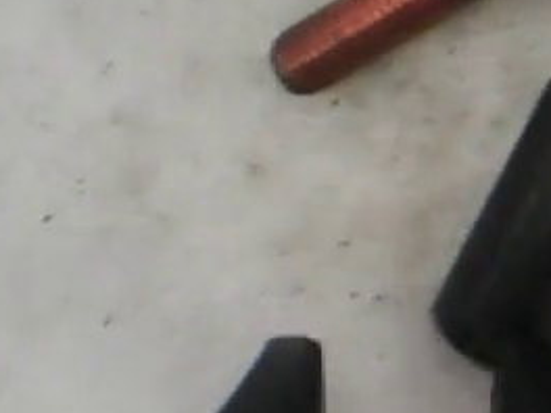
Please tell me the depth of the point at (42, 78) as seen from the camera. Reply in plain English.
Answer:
The point at (42, 78) appears at a camera distance of 15.6 cm.
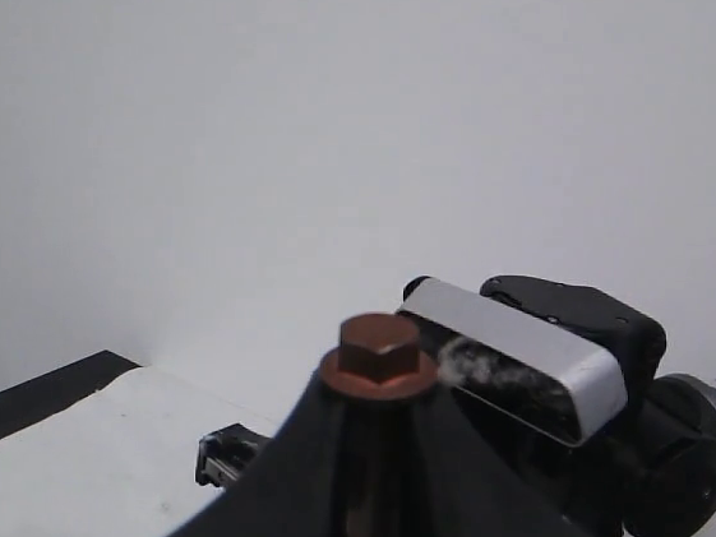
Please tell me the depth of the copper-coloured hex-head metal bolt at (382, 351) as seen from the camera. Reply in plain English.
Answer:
The copper-coloured hex-head metal bolt at (382, 351) appears at a camera distance of 10.2 cm.
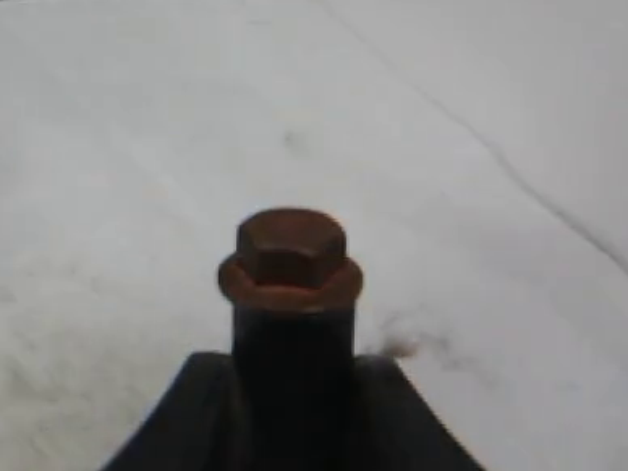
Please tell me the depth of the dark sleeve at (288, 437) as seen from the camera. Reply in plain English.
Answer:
The dark sleeve at (288, 437) appears at a camera distance of 11.2 cm.
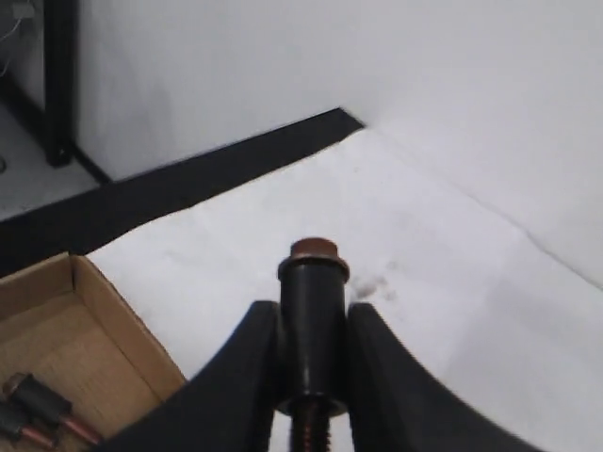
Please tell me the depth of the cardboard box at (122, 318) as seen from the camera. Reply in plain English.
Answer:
The cardboard box at (122, 318) appears at a camera distance of 36.2 cm.
